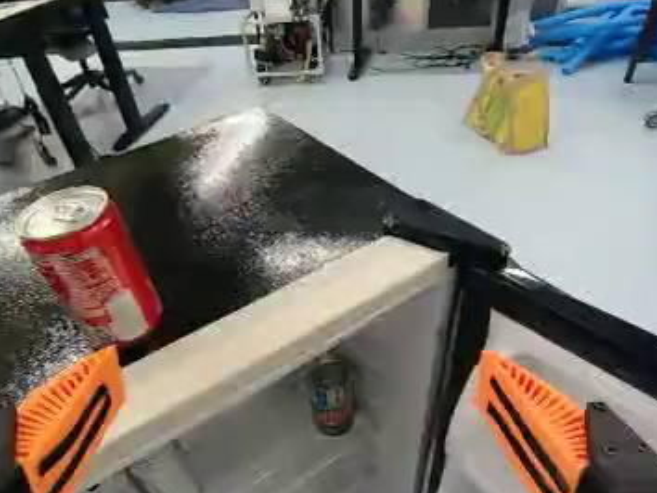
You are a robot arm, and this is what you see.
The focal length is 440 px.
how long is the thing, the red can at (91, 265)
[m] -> around 0.112 m
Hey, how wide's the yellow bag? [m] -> around 0.354 m
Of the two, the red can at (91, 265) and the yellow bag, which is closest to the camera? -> the red can
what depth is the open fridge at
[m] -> around 0.334 m
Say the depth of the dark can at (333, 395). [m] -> around 0.603 m
